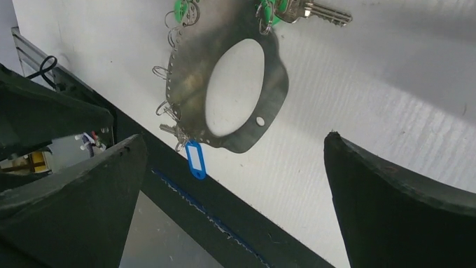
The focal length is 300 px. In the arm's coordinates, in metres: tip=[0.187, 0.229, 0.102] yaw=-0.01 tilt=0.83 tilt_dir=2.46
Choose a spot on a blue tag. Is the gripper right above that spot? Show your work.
Blue tag: at (192, 146)
Spot straight below the gripper: (318, 89)
Offset right in the picture ≈ -0.136 m
Offset up in the picture ≈ -0.098 m
Picture right, in the arm's axes = (cos(yaw), sin(yaw)) = (cos(-0.01), sin(-0.01)) = (1.000, -0.010)
Picture up, in the arm's axes = (-sin(yaw), cos(yaw)) = (0.010, 1.000)
Move = offset right × picture right + offset up × picture up = -0.136 × (1.000, -0.010) + (-0.098) × (0.010, 1.000) = (-0.137, -0.097) m
New position = tip + move = (0.187, 0.229) + (-0.137, -0.097) = (0.050, 0.132) m
Length of the move = √((-0.137)² + (-0.097)²) = 0.168 m
Lined up (within 0.02 m)? 0.168 ≥ 0.02, so no
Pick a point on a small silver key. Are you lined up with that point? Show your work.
Small silver key: at (301, 8)
Spot straight below the gripper: (318, 89)
Offset right in the picture ≈ -0.018 m
Offset up in the picture ≈ 0.053 m
Picture right, in the arm's axes = (cos(yaw), sin(yaw)) = (cos(-0.01), sin(-0.01)) = (1.000, -0.010)
Picture up, in the arm's axes = (-sin(yaw), cos(yaw)) = (0.010, 1.000)
Move = offset right × picture right + offset up × picture up = -0.018 × (1.000, -0.010) + 0.053 × (0.010, 1.000) = (-0.017, 0.053) m
New position = tip + move = (0.187, 0.229) + (-0.017, 0.053) = (0.170, 0.282) m
Length of the move = √((-0.017)² + 0.053²) = 0.056 m
Lined up (within 0.02 m)? 0.056 ≥ 0.02, so no
